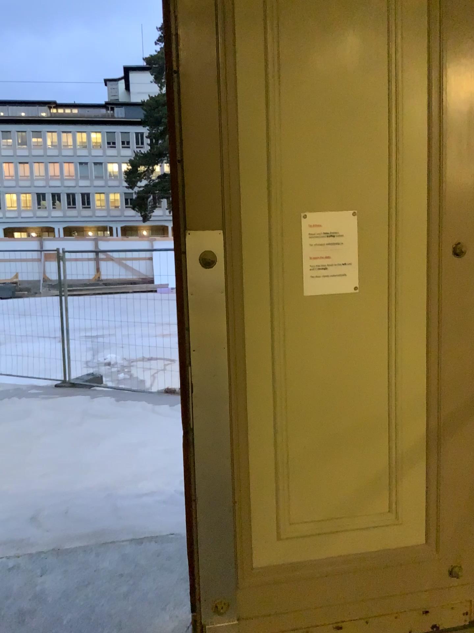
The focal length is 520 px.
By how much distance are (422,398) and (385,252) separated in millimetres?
575

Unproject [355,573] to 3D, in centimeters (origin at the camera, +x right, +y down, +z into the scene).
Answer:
(46, 102, 203)

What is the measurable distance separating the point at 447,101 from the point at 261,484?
60.8 inches

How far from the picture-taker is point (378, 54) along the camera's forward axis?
1854 mm

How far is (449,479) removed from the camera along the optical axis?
2.05 metres

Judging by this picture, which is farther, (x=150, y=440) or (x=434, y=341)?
(x=150, y=440)

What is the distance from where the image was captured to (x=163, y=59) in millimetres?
1816

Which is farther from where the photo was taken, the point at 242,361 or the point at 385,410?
the point at 385,410

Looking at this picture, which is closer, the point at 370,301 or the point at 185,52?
the point at 185,52

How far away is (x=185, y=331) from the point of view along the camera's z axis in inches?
72.6

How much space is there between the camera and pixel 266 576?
1.95 meters

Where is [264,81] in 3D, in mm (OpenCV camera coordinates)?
(96, -777, 1791)

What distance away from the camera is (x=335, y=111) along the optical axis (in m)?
1.85

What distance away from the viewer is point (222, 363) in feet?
6.06

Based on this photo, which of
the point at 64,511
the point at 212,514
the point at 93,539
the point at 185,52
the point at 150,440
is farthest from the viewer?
the point at 150,440

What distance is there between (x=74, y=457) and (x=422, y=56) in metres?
3.63

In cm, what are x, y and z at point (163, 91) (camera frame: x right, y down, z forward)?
(-26, -77, 185)

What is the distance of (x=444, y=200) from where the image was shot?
193 cm

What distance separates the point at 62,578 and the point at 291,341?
1.62m

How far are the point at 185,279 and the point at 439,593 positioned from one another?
63.2 inches

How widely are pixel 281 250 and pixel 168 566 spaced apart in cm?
165

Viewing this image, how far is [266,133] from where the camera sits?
71.1 inches

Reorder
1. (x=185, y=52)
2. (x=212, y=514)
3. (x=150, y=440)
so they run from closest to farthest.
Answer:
(x=185, y=52) → (x=212, y=514) → (x=150, y=440)
